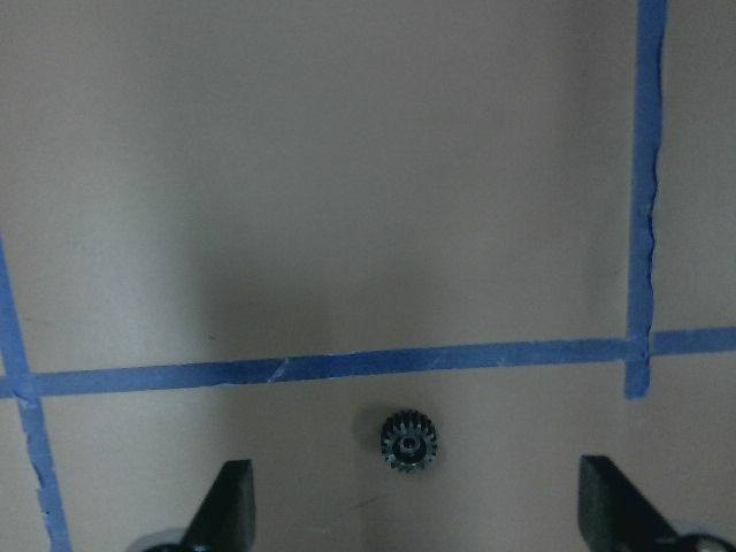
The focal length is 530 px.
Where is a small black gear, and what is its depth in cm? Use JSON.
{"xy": [407, 434], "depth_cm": 21.0}
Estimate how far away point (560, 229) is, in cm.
19.6
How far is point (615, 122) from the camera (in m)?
0.188
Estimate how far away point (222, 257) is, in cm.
20.1
